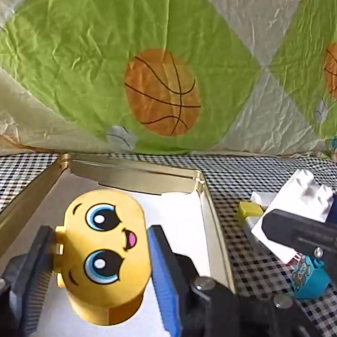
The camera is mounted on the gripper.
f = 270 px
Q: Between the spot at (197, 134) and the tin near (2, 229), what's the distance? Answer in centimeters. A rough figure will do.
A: It comes to 41 cm.
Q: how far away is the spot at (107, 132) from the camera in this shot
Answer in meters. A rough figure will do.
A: The camera is 0.49 m from the spot at (107, 132).
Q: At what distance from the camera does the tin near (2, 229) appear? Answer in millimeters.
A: Around 205 mm.
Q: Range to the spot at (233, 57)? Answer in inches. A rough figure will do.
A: Depth: 20 in.
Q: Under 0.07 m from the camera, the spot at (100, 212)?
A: no
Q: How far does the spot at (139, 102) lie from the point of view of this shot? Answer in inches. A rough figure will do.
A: I'd say 18 in.
